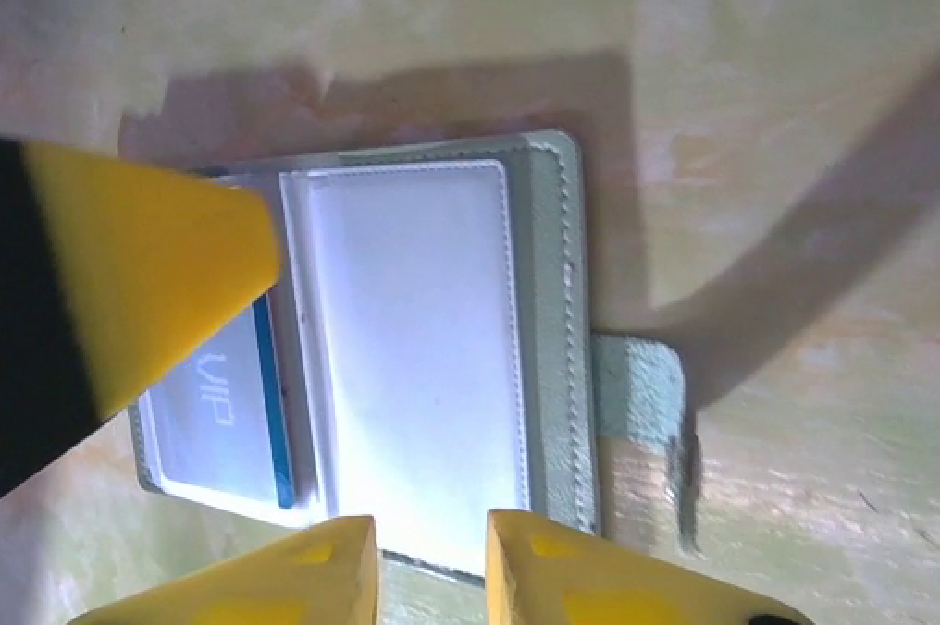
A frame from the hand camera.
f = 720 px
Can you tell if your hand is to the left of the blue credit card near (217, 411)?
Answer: No.
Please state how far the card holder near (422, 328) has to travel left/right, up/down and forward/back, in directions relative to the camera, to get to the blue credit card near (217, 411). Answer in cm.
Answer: Left by 5.8 centimeters; down by 2.7 centimeters; forward by 4.1 centimeters.
